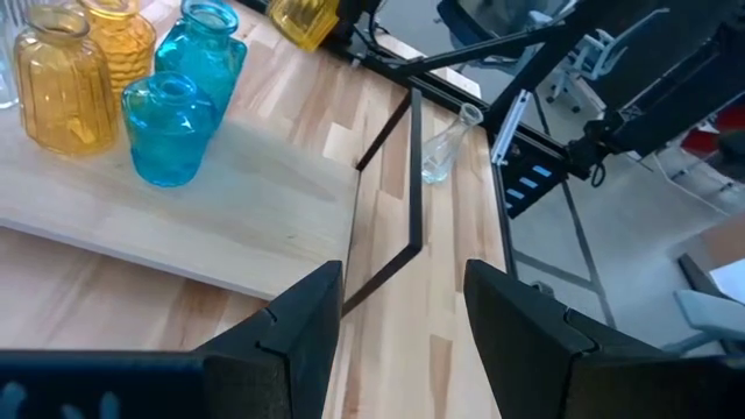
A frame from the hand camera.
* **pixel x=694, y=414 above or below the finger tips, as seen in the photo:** below
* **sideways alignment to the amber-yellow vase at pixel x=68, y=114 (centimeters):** left 25.5
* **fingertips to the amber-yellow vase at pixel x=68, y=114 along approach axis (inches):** 8.2
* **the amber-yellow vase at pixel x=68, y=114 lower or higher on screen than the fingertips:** higher
